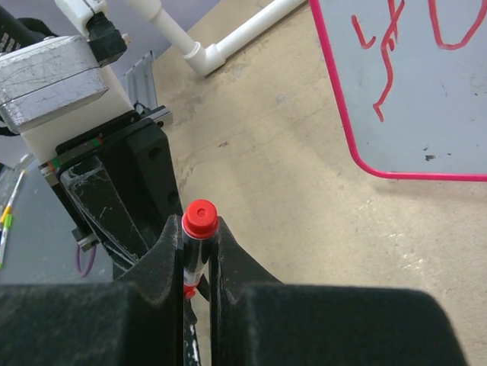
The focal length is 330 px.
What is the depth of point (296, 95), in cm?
38.1
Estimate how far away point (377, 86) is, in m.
0.216
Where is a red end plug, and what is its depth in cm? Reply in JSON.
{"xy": [198, 219], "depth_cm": 9.6}
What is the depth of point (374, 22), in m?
0.193
